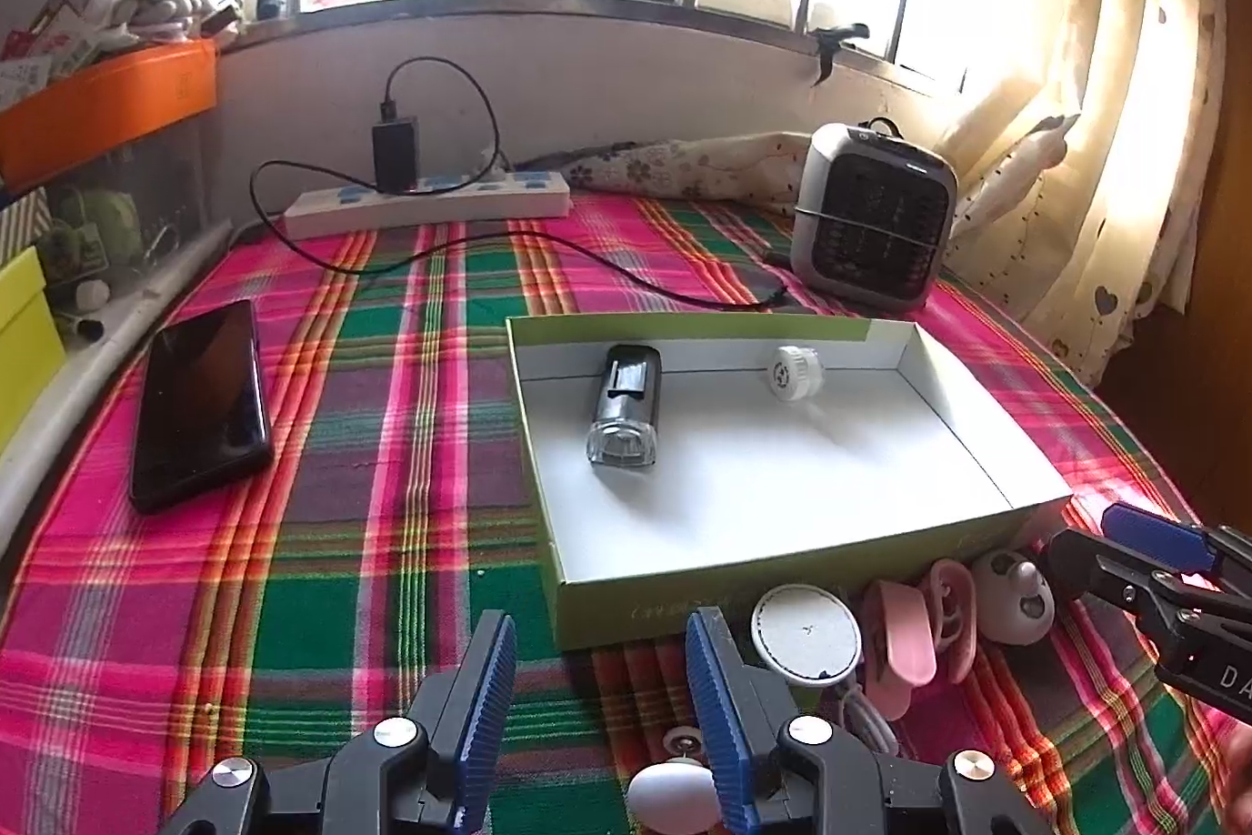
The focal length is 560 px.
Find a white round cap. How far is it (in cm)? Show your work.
Position in the image: (796, 373)
Endpoints: (793, 345), (799, 400)
Span in pixels = √((799 - 793)² + (400 - 345)²) = 55 px
Actual span ≈ 2.7 cm
Distance = focal length · actual span / span in pixels = 560 · 2.7 / 55 = 27.5 cm
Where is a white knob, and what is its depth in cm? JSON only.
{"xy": [673, 800], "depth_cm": 11.8}
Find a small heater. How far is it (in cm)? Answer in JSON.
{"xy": [873, 218], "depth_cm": 33.3}
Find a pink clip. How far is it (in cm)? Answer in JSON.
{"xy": [905, 637], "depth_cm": 15.2}
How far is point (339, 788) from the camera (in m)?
0.063
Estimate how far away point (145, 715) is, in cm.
12.8
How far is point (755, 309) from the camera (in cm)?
34.4
